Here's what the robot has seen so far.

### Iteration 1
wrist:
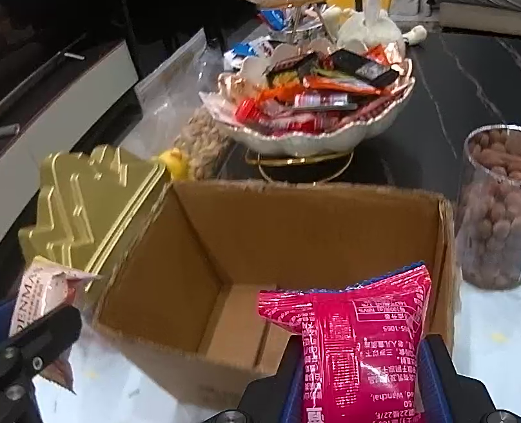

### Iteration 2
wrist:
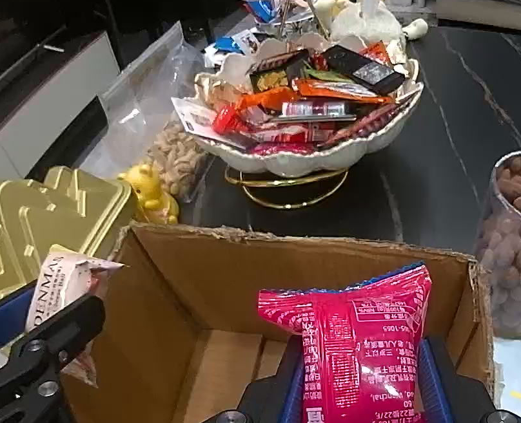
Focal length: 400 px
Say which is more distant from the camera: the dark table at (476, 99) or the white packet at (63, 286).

The dark table is farther.

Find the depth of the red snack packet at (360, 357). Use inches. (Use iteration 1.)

That's 4.0in.

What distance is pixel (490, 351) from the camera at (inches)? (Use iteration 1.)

The camera is 11.9in from pixel (490, 351).

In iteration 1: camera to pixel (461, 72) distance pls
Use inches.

It's 26.9in away.

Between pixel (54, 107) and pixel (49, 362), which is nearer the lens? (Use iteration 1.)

Pixel (49, 362) is closer to the camera.

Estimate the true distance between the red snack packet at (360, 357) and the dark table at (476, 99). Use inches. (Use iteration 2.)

It's about 23.5in.

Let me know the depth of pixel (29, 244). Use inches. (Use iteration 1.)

It's about 13.8in away.

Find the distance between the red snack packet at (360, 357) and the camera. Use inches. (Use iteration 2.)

Approximately 3.9in.

